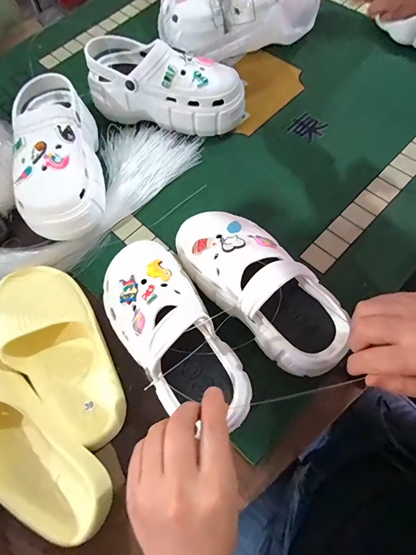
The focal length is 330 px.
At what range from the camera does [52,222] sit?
0.418 m

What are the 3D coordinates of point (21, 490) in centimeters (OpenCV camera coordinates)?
(-19.1, 21.8, 33.5)

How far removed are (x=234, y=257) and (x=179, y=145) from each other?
11.10 inches

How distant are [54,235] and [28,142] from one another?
12.5 cm

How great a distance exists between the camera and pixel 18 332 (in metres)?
0.368

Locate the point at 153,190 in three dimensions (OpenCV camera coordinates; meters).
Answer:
(-0.085, -0.136, 0.513)

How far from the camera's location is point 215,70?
496 mm

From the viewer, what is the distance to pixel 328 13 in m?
0.637

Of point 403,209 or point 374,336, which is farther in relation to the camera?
point 403,209

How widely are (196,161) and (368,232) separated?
0.284m

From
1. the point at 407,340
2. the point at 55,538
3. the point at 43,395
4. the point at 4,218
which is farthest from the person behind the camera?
the point at 4,218

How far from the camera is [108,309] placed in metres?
0.384

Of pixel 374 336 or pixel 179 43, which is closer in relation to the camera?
pixel 374 336

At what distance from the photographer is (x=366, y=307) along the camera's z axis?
28.7cm

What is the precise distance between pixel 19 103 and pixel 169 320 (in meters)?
0.410

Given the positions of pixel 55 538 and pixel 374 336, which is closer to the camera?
pixel 374 336

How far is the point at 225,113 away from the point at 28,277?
14.77 inches

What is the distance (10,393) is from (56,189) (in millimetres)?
242

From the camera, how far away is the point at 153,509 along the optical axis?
207 millimetres

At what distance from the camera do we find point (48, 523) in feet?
1.053

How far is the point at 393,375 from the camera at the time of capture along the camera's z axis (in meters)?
0.265

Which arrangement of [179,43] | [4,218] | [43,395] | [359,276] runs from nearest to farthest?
1. [43,395]
2. [359,276]
3. [4,218]
4. [179,43]

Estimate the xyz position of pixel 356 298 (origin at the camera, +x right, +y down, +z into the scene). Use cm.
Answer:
(19.1, 2.7, 42.1)
